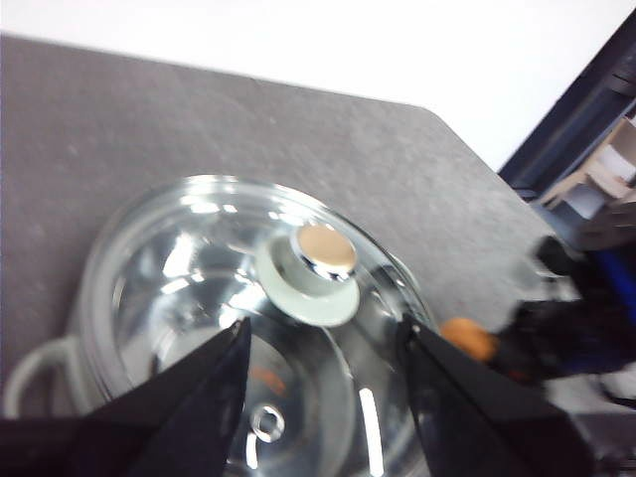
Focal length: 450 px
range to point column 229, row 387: 0.106 m
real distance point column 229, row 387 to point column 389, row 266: 0.280 m
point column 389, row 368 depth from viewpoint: 0.369 m
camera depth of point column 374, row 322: 0.375 m
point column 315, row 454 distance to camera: 0.353 m
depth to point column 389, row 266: 0.376 m
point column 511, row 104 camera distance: 1.272 m
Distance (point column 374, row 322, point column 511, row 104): 1.112 m
